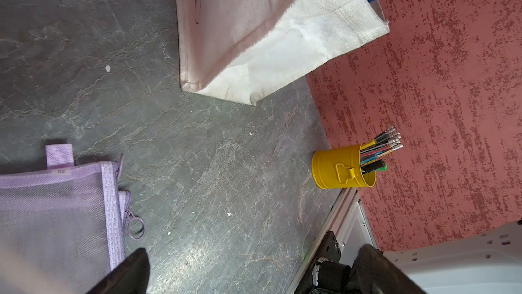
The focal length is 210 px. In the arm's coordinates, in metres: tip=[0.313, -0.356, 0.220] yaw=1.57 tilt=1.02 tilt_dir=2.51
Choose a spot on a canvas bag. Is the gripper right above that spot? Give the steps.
Canvas bag: at (271, 13)
Spot straight below the gripper: (127, 226)
Gap right in the image: about 0.054 m
Gap up in the image: about 0.187 m
Image right, in the arm's axes = (cos(yaw), sin(yaw)) = (cos(1.57), sin(1.57)) = (0.001, 1.000)
Image up, in the arm's axes = (-sin(yaw), cos(yaw)) = (-1.000, 0.001)
Move = gap right * image right + gap up * image up = 0.054 * (0.001, 1.000) + 0.187 * (-1.000, 0.001) = (-0.187, 0.054) m
Goal = tip + move = (0.313, -0.356) + (-0.187, 0.054) = (0.126, -0.302) m
Distance to move = sqrt((-0.187)^2 + 0.054^2) = 0.195 m
Lined up (within 0.02 m)? 0.195 >= 0.02, so no
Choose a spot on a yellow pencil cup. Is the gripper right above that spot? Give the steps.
Yellow pencil cup: at (335, 163)
Spot straight below the gripper: (127, 226)
Gap right in the image: about 0.386 m
Gap up in the image: about 0.102 m
Image right, in the arm's axes = (cos(yaw), sin(yaw)) = (cos(1.57), sin(1.57)) = (0.001, 1.000)
Image up, in the arm's axes = (-sin(yaw), cos(yaw)) = (-1.000, 0.001)
Move = gap right * image right + gap up * image up = 0.386 * (0.001, 1.000) + 0.102 * (-1.000, 0.001) = (-0.102, 0.386) m
Goal = tip + move = (0.313, -0.356) + (-0.102, 0.386) = (0.211, 0.030) m
Distance to move = sqrt((-0.102)^2 + 0.386^2) = 0.399 m
Lined up (within 0.02 m)? 0.399 >= 0.02, so no
